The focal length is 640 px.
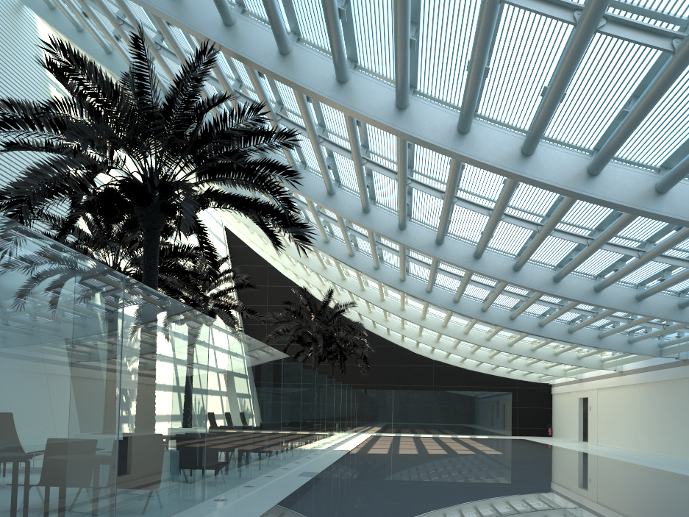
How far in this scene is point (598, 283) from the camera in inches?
578

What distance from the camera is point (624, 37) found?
21.5 feet

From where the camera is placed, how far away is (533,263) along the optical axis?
50.0 ft

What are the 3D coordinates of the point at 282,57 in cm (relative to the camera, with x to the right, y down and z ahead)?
(-90, -287, 1009)

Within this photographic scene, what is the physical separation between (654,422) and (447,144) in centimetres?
1769

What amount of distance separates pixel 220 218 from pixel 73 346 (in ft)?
122

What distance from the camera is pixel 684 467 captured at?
16.4 metres

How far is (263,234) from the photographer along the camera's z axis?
28.7 metres

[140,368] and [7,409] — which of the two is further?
[140,368]

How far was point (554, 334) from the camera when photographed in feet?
67.7

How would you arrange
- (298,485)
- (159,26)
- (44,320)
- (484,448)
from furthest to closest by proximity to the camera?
(484,448), (159,26), (298,485), (44,320)

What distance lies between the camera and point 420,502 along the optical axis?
925 centimetres

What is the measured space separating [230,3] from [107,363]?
21.3 feet

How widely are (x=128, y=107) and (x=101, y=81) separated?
0.54m

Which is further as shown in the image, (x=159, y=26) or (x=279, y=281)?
(x=279, y=281)

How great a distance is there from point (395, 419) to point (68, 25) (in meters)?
26.8

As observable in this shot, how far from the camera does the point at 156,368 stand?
7.24 metres

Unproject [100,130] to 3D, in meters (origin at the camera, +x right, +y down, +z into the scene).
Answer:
(-3.18, -1.63, 8.89)

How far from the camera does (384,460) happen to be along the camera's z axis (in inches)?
679

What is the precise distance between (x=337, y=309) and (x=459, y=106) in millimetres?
19433

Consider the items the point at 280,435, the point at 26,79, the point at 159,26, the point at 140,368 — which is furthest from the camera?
the point at 26,79

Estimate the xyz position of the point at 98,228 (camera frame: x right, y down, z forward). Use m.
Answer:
(-5.89, -0.69, 15.90)

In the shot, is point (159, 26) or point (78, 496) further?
point (159, 26)
